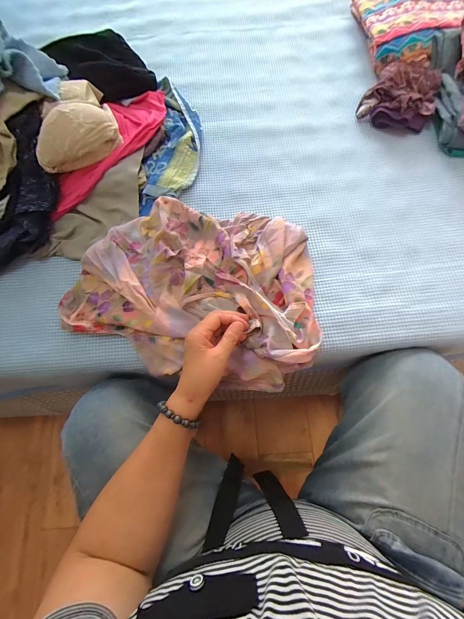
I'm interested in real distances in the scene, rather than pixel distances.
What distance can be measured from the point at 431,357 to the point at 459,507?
19.3cm

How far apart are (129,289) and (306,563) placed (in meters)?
0.362

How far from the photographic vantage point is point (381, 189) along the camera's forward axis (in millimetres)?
467

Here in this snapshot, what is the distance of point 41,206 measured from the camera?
16.04 inches

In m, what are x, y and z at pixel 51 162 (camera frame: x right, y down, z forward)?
(-0.267, -0.218, 0.387)

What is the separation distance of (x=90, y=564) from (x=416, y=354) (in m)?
0.500

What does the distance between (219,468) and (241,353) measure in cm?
21.7

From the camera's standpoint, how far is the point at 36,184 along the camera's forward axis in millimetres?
402

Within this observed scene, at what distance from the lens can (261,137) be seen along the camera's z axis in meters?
0.509

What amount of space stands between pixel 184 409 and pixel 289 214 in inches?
14.27

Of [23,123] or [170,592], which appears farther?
[23,123]

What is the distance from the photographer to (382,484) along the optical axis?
1.207 ft

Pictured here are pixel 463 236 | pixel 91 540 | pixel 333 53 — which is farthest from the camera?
pixel 333 53

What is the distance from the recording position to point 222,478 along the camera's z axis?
44.6 centimetres

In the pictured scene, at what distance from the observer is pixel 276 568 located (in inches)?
9.11

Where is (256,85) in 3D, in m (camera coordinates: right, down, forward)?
(0.051, -0.461, 0.538)

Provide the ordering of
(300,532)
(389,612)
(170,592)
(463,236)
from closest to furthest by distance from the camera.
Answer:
(389,612) → (170,592) → (300,532) → (463,236)

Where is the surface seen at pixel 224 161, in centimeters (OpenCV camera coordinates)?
(-1.3, -27.8, 49.2)

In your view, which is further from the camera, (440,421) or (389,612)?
(440,421)

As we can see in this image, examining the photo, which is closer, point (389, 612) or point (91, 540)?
point (389, 612)

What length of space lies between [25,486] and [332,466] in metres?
0.910

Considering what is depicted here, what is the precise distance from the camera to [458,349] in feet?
1.422

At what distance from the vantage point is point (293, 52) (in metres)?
0.565
